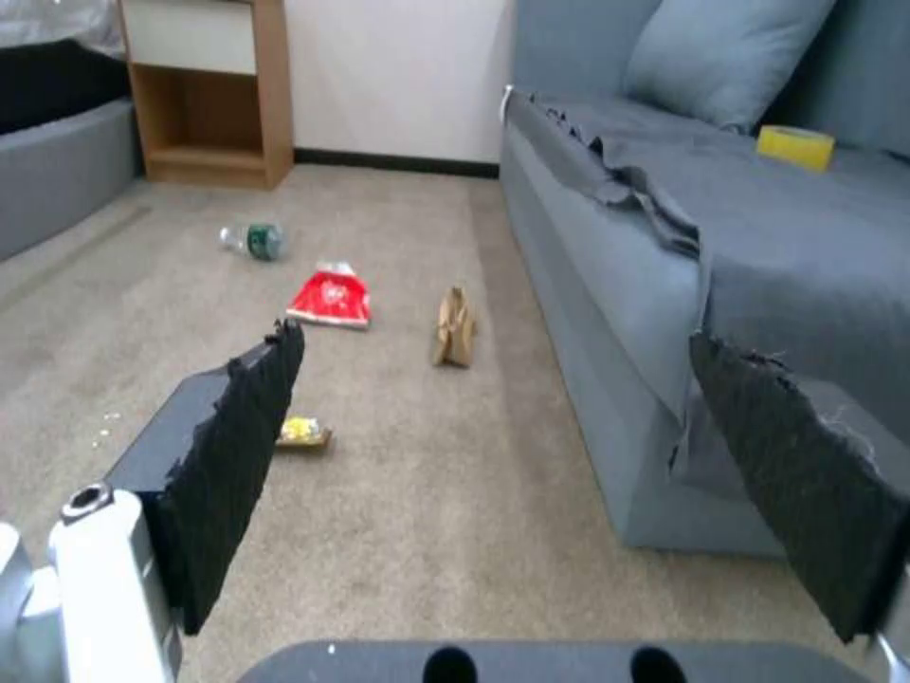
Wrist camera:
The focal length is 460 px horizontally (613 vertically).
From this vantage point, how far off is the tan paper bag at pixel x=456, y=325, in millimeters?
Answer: Around 883 millimeters.
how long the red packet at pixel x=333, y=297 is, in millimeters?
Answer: Around 145 millimeters.
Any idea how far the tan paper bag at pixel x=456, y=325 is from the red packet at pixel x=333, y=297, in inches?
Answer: Around 11 inches.
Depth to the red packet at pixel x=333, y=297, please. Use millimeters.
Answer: Around 952 millimeters.
